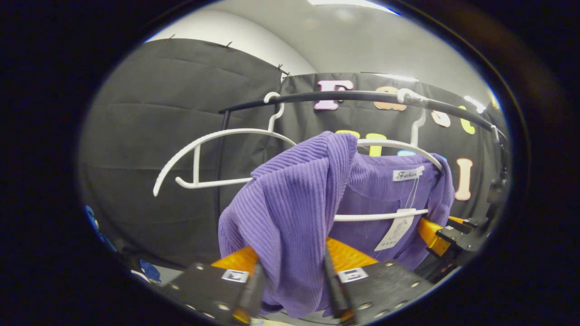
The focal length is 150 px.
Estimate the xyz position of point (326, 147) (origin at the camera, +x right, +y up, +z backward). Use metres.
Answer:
(0.026, 0.015, -0.101)

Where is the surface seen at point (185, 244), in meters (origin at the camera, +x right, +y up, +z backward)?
(-0.707, -0.599, -0.639)

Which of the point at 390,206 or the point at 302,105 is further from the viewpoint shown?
the point at 302,105

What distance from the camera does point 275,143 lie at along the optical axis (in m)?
1.035

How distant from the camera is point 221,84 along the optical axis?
2.575 ft

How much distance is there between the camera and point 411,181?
14.8 centimetres

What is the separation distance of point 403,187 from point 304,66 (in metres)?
2.640

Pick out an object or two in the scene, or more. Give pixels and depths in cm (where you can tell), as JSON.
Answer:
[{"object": "empty white hanger", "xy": [196, 165]}, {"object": "paper tag", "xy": [396, 230], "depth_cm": 15.2}, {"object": "black cloth wall", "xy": [172, 99]}, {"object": "black rail", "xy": [344, 96], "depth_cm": 19.2}]

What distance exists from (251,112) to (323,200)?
41.84 inches

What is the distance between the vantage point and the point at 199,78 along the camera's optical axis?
643mm

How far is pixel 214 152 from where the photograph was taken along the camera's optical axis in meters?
0.806

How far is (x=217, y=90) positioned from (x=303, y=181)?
40.78 inches

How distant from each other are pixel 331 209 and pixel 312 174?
32mm

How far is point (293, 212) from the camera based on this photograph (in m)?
0.094

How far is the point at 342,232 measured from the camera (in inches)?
6.42

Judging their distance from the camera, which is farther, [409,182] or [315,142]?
[409,182]

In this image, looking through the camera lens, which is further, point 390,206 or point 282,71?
point 282,71

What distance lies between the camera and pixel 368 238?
0.161 meters
